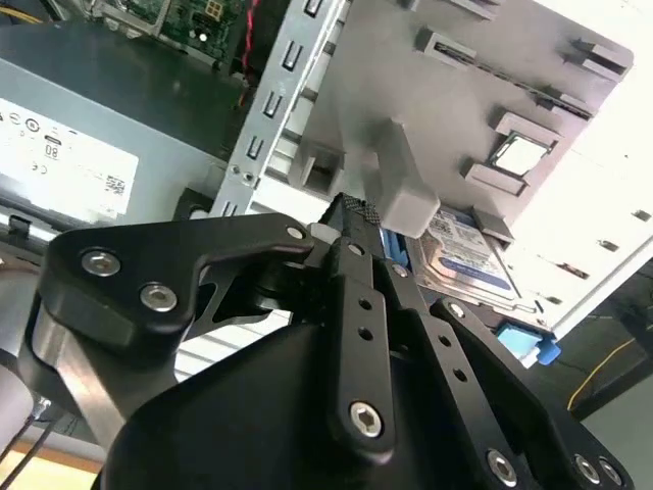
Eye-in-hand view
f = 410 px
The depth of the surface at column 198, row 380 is 0.065 metres.
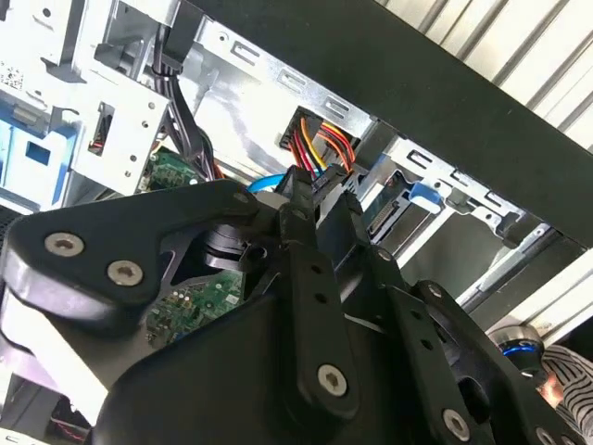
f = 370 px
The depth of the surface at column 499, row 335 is 0.458 metres.
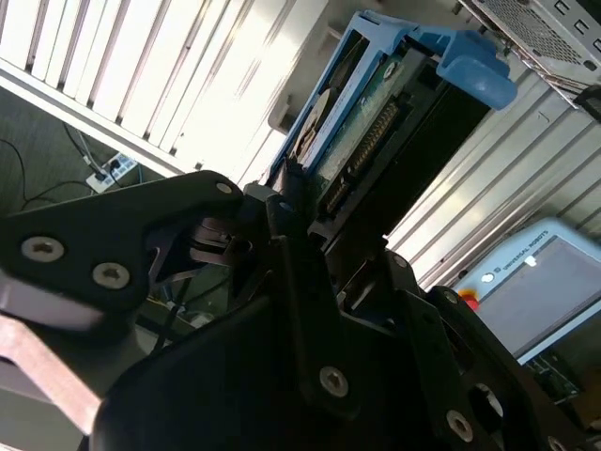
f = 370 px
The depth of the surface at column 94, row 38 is 0.447 metres.
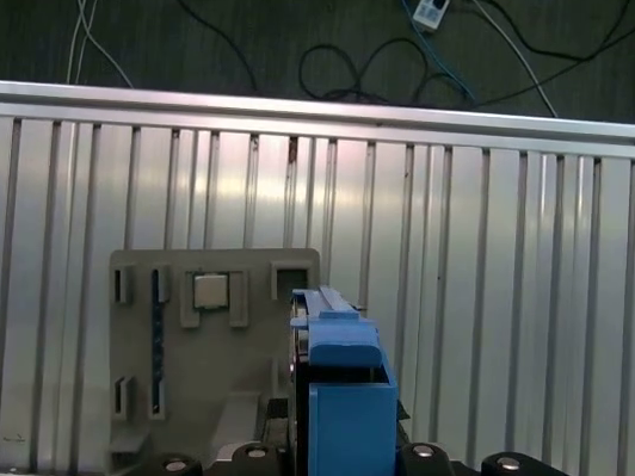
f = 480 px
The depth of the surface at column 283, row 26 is 1.324 metres.
